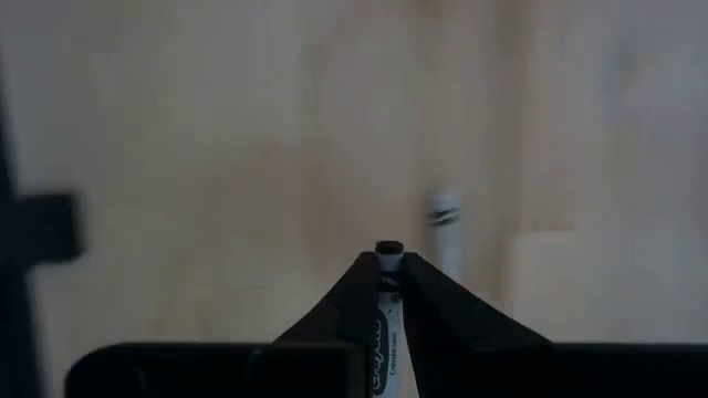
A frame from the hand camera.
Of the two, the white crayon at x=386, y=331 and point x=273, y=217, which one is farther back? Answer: I'd go with point x=273, y=217.
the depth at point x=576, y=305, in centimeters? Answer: Roughly 16.8 centimeters.
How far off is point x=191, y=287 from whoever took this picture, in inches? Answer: It's roughly 5.6 inches from the lens.
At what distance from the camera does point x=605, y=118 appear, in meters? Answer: Approximately 0.156 meters.
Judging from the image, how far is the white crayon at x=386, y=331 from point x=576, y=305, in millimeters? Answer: Straight line: 122 millimeters.
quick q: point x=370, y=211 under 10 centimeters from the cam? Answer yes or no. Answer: No.
